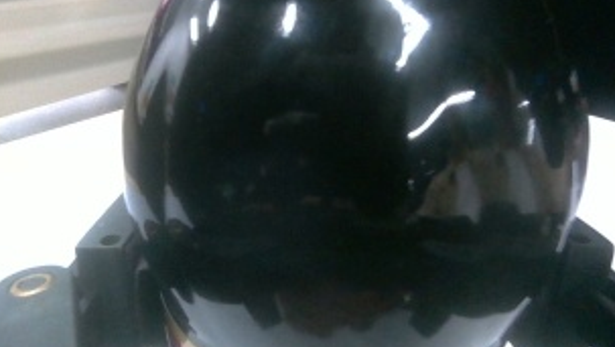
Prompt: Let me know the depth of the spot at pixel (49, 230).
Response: 11.0 inches

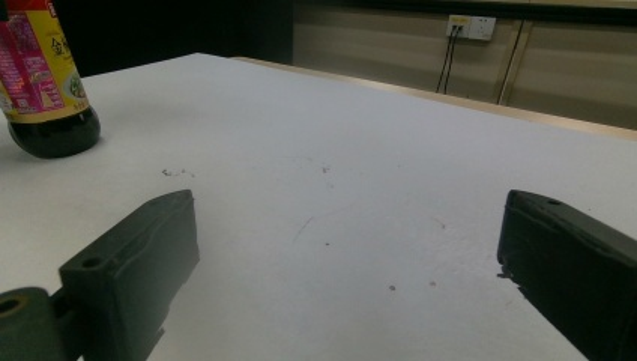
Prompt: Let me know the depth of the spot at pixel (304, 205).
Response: 9.1 inches

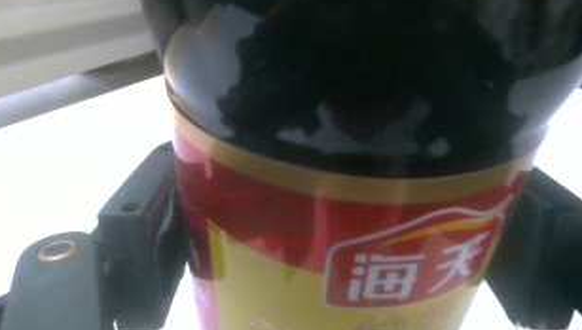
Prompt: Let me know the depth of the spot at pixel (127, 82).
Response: 64.1 inches

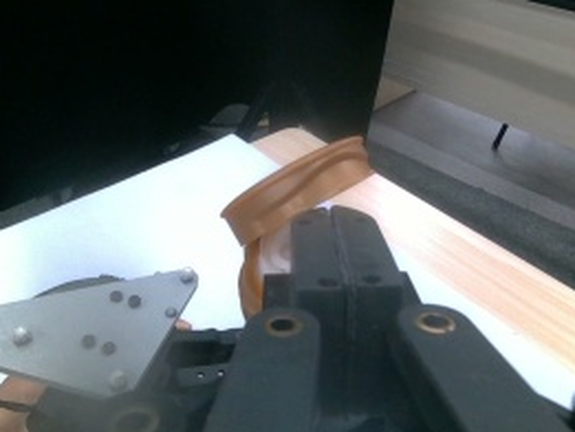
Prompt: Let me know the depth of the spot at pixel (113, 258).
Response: 17.5 inches

